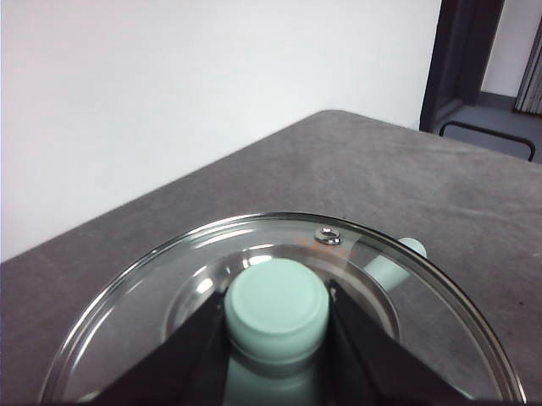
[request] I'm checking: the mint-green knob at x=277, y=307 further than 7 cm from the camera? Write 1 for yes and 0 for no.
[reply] 1
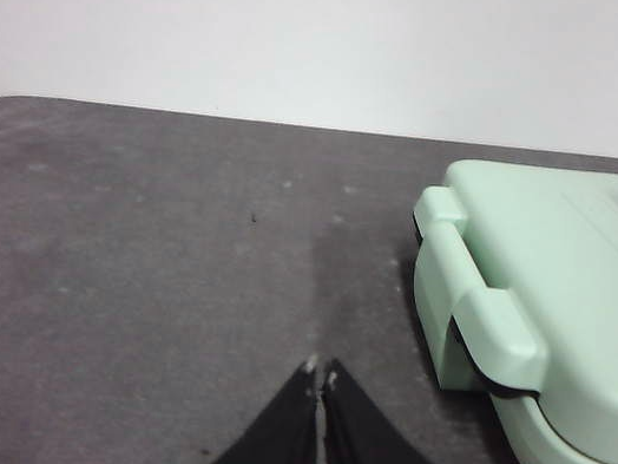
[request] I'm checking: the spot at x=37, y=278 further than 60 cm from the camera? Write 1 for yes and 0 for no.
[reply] 0
